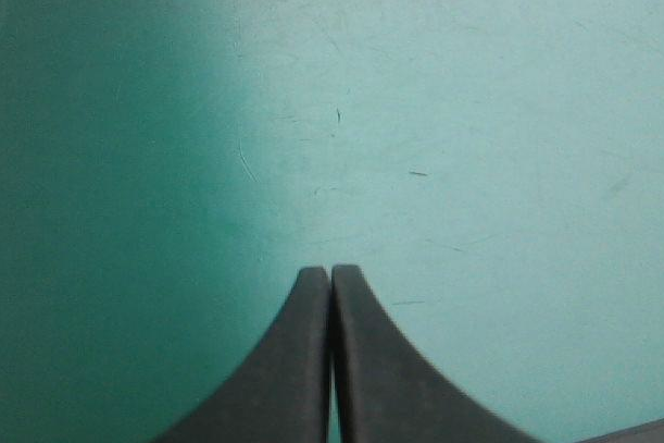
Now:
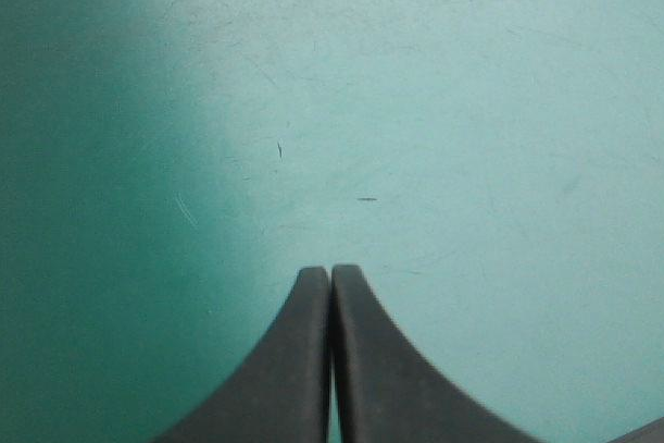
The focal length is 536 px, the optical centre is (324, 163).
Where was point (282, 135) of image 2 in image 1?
[341, 101]
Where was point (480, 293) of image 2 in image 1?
[517, 276]
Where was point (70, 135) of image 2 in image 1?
[141, 77]
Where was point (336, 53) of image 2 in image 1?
[402, 26]
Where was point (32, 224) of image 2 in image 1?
[102, 157]
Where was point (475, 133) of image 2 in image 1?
[531, 122]
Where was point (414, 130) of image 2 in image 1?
[471, 111]
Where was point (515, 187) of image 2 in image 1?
[564, 180]
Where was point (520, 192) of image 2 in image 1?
[568, 185]
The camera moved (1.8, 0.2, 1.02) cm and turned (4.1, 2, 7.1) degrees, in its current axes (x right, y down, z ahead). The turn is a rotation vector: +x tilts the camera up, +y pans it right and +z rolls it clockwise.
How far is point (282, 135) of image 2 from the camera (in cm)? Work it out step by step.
Same point in image 1: (341, 101)
Lens distortion: small
Without the rotation = (341, 101) rotated by (-4.1, -2, -7.1) degrees = (317, 139)
Disparity in x = 317 - 282 = 35 px
Pixels from centre = 317 - 324 = -7 px
Depth = (focal length * move right - pixels from centre * move ahead) / disparity = (536 * 1.8 - (-7) * 1.02) / 35 = (964.8 - (-7.14)) / 35 = 971.94 / 35 = 27.8 cm
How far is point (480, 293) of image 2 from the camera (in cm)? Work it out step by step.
Same point in image 1: (517, 276)
Lens distortion: small
Without the rotation = (517, 276) rotated by (-4.1, -2, -7.1) degrees = (514, 291)
Disparity in x = 514 - 480 = 34 px
Pixels from centre = 514 - 324 = 190 px
Depth = (focal length * move right - pixels from centre * move ahead) / disparity = (536 * 1.8 - 190 * 1.02) / 34 = (964.8 - 193.8) / 34 = 771 / 34 = 22.7 cm
